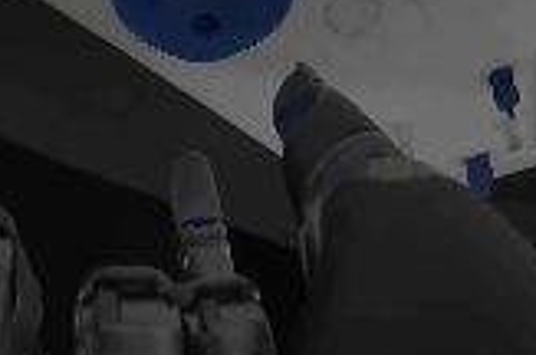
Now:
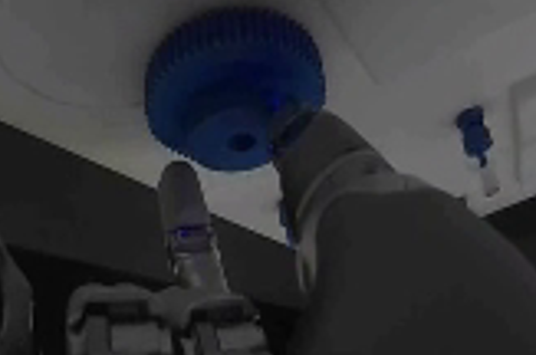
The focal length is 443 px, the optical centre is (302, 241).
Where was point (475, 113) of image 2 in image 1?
[506, 72]
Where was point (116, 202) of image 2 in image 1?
[182, 126]
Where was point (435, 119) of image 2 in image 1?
[471, 74]
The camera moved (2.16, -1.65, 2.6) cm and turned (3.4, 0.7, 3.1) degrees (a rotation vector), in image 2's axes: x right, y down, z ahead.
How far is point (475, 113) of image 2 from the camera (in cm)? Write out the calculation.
Same point in image 1: (506, 72)
Lens distortion: too large to triangulate
Estimated depth ≈ 19.5 cm
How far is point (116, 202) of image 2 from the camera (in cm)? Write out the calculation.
Same point in image 1: (182, 126)
Lens distortion: too large to triangulate
Estimated depth ≈ 20.8 cm
